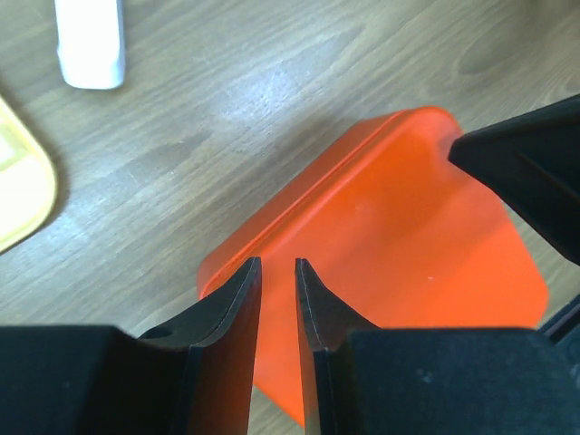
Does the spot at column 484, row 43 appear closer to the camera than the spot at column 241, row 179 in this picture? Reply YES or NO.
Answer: NO
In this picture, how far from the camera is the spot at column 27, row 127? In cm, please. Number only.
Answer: 20.3
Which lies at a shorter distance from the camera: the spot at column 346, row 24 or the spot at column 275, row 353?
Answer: spot at column 275, row 353
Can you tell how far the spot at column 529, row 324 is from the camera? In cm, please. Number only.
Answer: 24.8
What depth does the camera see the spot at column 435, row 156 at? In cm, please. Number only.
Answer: 20.7
